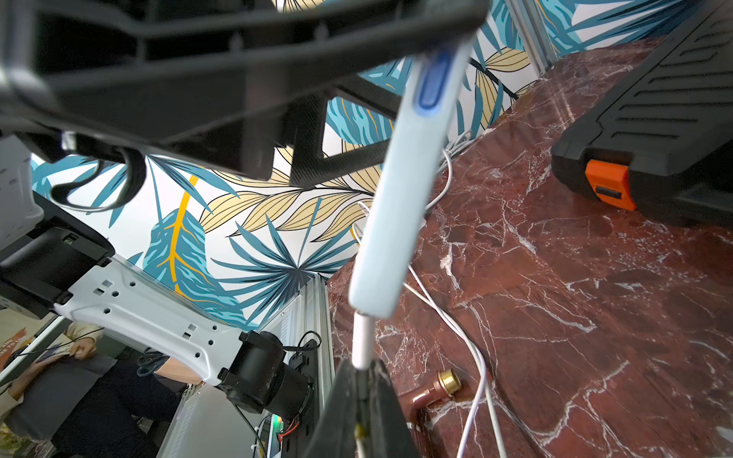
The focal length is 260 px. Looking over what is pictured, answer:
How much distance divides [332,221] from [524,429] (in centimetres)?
51.4

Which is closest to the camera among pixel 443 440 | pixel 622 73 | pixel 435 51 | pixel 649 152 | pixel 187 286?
pixel 435 51

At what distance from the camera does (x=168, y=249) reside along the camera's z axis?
2.013ft

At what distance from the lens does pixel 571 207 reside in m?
0.32

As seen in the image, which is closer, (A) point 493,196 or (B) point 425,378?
(B) point 425,378

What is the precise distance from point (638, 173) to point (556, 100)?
322 mm

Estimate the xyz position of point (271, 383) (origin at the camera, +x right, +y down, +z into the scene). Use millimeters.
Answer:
(-125, 208, 363)

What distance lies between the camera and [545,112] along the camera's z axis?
1.541 feet

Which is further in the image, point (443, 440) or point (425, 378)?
point (425, 378)

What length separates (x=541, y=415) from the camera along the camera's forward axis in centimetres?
22.1

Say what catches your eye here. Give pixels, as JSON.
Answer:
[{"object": "cable plug", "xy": [362, 337]}]

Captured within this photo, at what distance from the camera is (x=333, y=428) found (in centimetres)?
6.3

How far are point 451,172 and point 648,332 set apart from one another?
0.36 metres

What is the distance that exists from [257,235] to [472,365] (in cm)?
53.3

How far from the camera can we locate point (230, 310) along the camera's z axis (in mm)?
710

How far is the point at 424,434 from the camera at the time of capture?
266 mm

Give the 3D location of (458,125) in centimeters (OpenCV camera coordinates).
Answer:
(23.8, -22.6, 62.6)

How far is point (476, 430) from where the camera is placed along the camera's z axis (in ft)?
0.81
